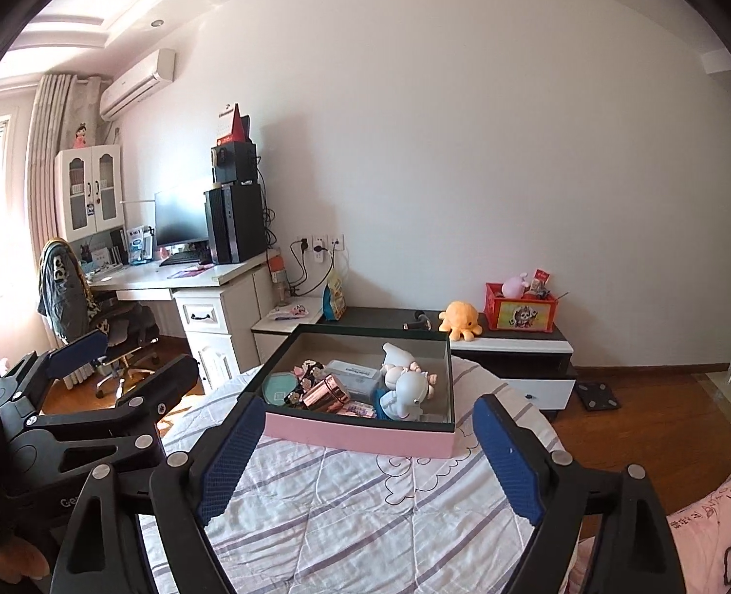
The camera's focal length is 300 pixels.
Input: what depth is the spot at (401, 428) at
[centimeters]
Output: Depth: 31.6 cm.
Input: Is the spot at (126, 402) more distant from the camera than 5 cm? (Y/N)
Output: Y.
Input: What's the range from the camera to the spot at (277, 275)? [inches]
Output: It's about 60.0 in away.
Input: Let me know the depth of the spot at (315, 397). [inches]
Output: About 14.8 in from the camera.
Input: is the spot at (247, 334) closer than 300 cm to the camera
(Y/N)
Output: Y.
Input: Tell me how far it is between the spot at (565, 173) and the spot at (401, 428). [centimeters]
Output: Close to 152.2 cm.
